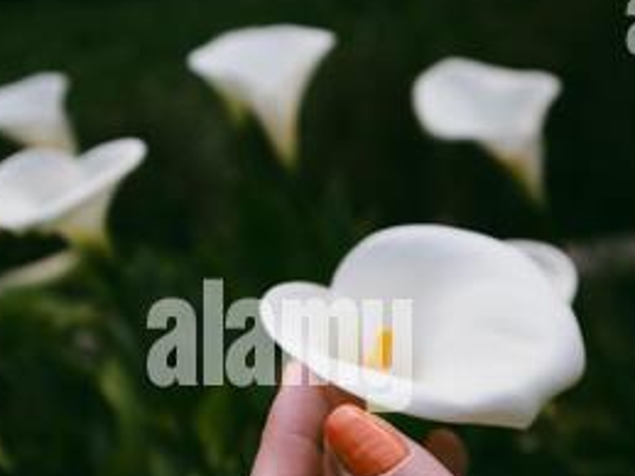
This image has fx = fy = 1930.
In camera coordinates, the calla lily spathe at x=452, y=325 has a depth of 16.5in.
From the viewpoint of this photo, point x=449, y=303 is 16.7in away.
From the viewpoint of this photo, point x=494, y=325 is 16.1in away.
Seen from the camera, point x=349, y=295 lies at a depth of 16.9in.
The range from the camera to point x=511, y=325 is 16.0in.
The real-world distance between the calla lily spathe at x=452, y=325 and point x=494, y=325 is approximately 0.5in.
